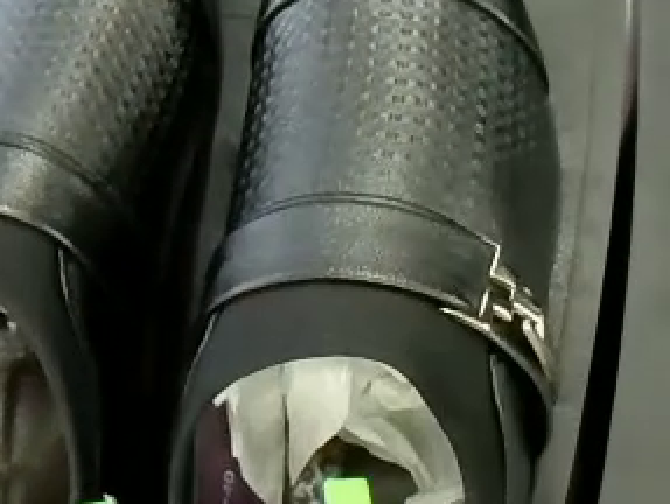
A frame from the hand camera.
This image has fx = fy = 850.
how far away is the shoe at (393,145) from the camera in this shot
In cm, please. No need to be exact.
approx. 19 centimetres
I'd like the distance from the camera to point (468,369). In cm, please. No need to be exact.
approx. 17 centimetres
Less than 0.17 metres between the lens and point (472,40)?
no
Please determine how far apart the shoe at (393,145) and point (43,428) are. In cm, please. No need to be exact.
approx. 13 centimetres
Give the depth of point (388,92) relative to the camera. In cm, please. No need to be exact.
approx. 20 centimetres
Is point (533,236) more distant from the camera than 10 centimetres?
yes
